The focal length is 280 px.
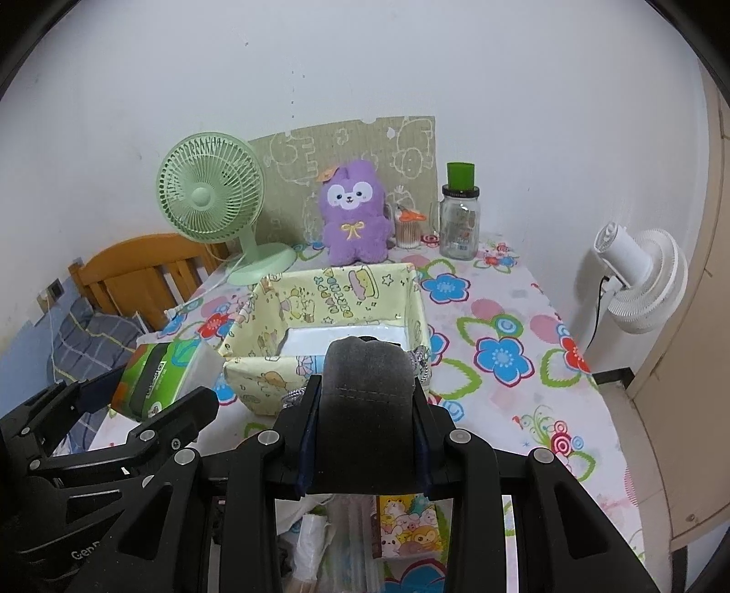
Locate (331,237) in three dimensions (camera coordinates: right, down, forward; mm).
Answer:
(-62, -146, 536)

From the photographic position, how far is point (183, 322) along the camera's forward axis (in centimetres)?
46.9

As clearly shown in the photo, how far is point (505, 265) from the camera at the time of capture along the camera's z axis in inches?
19.40

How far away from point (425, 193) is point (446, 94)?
0.24 metres

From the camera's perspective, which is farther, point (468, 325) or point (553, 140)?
point (553, 140)

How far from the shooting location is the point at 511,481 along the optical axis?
6.0 cm

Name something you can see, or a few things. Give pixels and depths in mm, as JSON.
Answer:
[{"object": "dark grey folded fabric pouch", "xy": [367, 401], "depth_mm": 91}, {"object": "flowered tabletop", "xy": [502, 319], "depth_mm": 375}]

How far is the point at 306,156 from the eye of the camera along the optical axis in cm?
55.2

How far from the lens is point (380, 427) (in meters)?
0.09

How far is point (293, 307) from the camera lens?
37.2 centimetres

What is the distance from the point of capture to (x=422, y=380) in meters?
0.23

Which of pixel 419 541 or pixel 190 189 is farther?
pixel 190 189

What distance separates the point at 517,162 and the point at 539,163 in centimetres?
6.0

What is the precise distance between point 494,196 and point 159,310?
112.0cm

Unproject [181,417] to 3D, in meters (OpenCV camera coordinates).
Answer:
(-0.077, 0.044, 0.095)

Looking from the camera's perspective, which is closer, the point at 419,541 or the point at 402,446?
the point at 402,446

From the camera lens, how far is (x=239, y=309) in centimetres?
48.0

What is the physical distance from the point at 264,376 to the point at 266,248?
0.48 m
